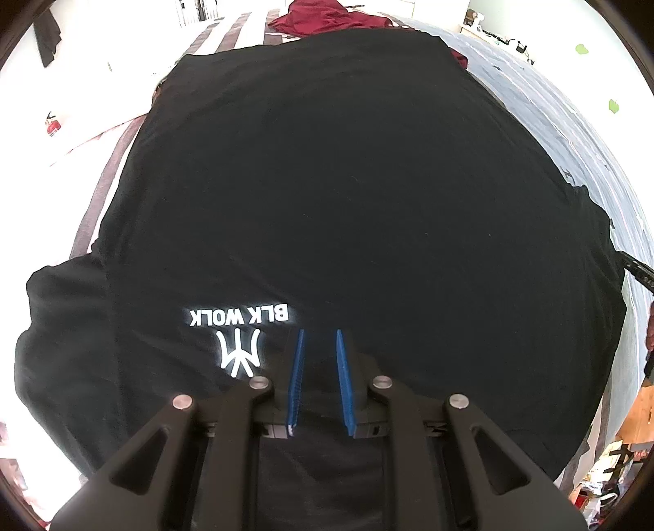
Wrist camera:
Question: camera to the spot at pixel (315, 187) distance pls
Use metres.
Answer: 0.184 m

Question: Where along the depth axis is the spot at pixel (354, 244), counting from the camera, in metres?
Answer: 0.168 m

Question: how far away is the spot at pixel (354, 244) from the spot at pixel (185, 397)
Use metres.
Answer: 0.135 m

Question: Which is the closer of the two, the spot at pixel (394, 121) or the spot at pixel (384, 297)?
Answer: the spot at pixel (384, 297)

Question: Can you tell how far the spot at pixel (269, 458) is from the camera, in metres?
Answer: 0.115 m

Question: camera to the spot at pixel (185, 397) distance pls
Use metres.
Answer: 0.064 m

